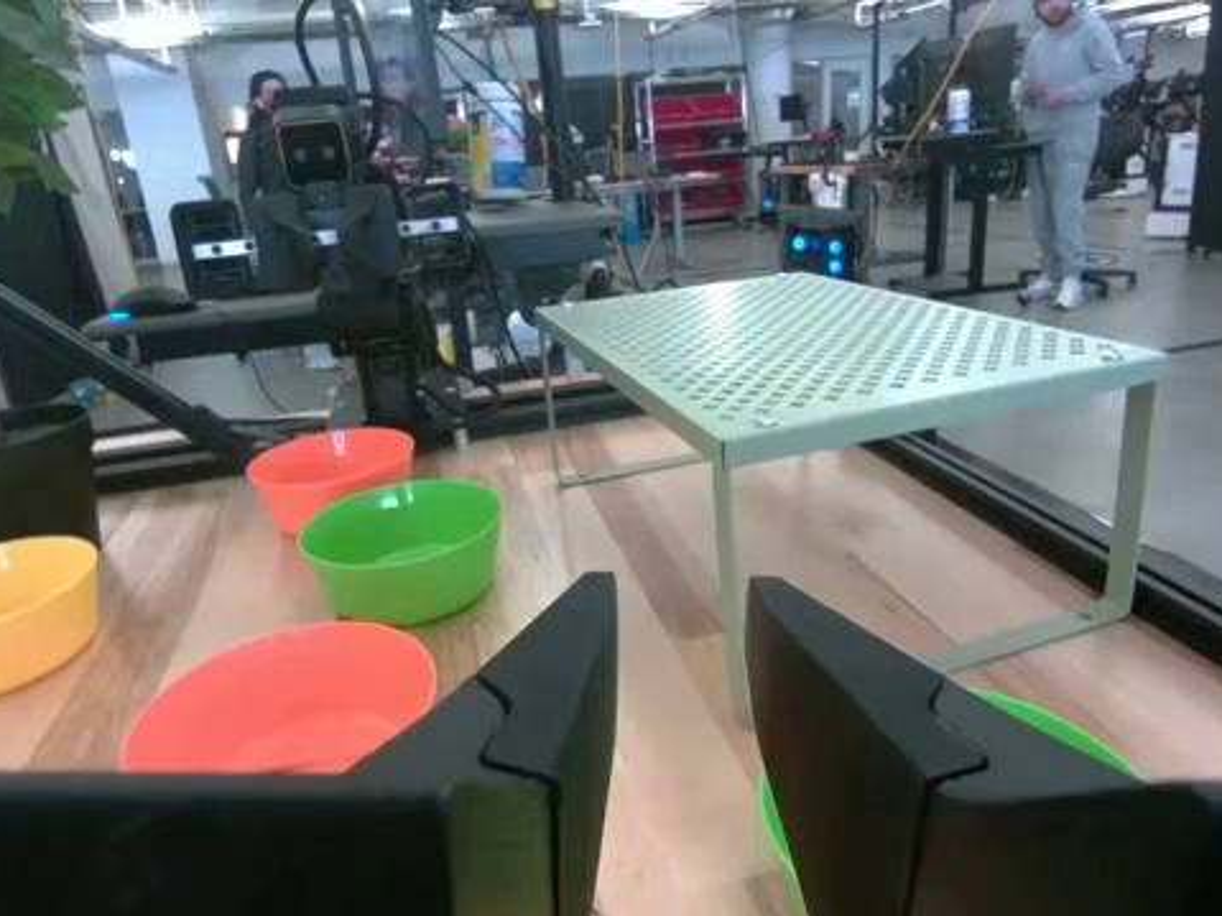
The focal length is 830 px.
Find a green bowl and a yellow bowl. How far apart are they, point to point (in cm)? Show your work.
Green bowl: pixel (427, 575), depth ≈ 43.5 cm
Yellow bowl: pixel (29, 623), depth ≈ 41.8 cm
Offset in the image plane ≈ 20.2 cm
Depth offset = 43.5 − 41.8 = 1.7 cm
Distance = √(offset in the image plane² + depth offset²) = √(20.2² + 1.7²) = 20.3 cm
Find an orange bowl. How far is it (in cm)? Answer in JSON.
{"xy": [330, 450], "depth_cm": 63.9}
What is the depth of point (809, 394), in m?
0.34
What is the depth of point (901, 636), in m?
0.41
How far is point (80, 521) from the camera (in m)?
0.57
